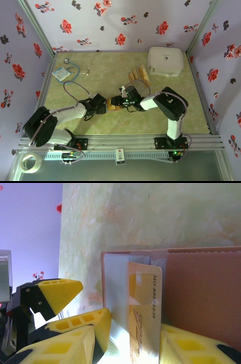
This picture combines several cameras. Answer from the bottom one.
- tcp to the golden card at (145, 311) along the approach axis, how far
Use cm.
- 0.6 cm
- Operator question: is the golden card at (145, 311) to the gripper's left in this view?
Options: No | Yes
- No
